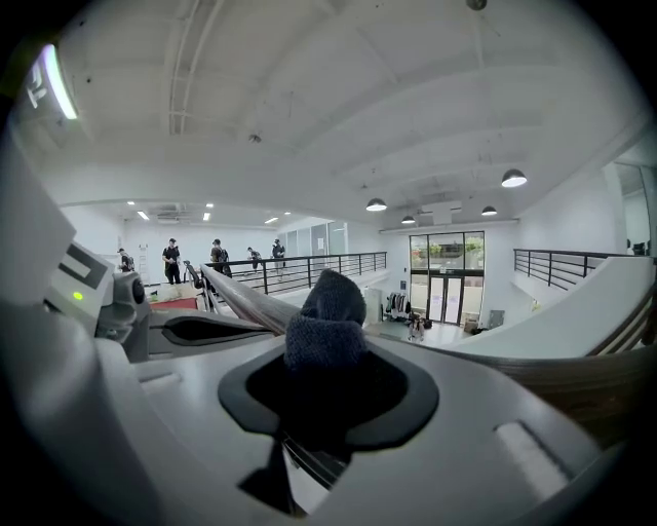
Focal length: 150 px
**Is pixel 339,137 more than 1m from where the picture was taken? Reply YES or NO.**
YES

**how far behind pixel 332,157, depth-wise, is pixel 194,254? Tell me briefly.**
Depth difference is 2.05m.

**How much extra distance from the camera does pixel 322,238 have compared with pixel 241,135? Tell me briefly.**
My estimate is 4.14m.

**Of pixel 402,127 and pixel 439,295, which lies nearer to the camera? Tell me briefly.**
Going with pixel 402,127.

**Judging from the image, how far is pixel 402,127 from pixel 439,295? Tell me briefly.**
I get 6.97m.

